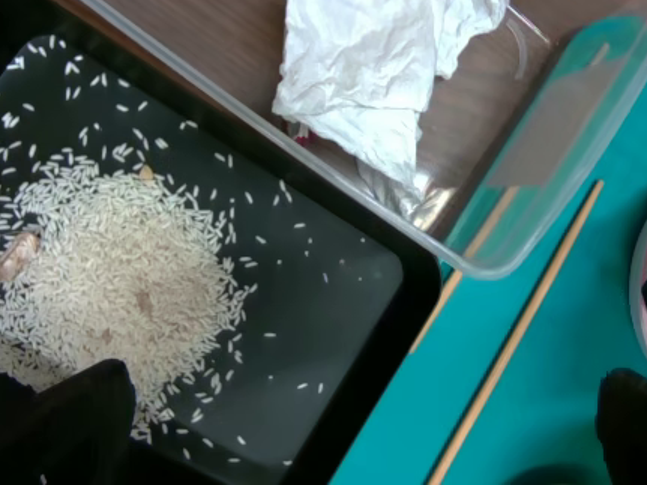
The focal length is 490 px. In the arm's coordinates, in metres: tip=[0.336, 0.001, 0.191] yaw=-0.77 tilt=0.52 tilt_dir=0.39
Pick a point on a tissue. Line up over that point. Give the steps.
Tissue: at (391, 3)
Where the gripper would land: (295, 278)
Error right in the image ≈ 0.043 m
Error up in the image ≈ 0.145 m
Image right, in the arm's axes = (cos(yaw), sin(yaw)) = (cos(-0.77), sin(-0.77)) = (0.718, -0.696)
Image up, in the arm's axes = (-sin(yaw), cos(yaw)) = (0.696, 0.718)
Move = error right · image right + error up · image up = 0.043 · (0.718, -0.696) + 0.145 · (0.696, 0.718) = (0.132, 0.074) m
New position = tip + move = (0.336, 0.001) + (0.132, 0.074) = (0.468, 0.075) m
Distance to move = √(0.132² + 0.074²) = 0.151 m
Lined up already (within 0.02 m)? 0.151 ≥ 0.02, so no
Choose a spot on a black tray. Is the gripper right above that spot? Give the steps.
Black tray: at (344, 326)
Where the gripper would land: (295, 278)
Error right in the image ≈ 0.029 m
Error up in the image ≈ -0.029 m
Image right, in the arm's axes = (cos(yaw), sin(yaw)) = (cos(-0.77), sin(-0.77)) = (0.718, -0.696)
Image up, in the arm's axes = (-sin(yaw), cos(yaw)) = (0.696, 0.718)
Move = error right · image right + error up · image up = 0.029 · (0.718, -0.696) + (-0.029) · (0.696, 0.718) = (0.001, -0.041) m
New position = tip + move = (0.336, 0.001) + (0.001, -0.041) = (0.337, -0.040) m
Distance to move = √(0.001² + (-0.041)²) = 0.041 m
Lined up (within 0.02 m)? 0.041 ≥ 0.02, so no
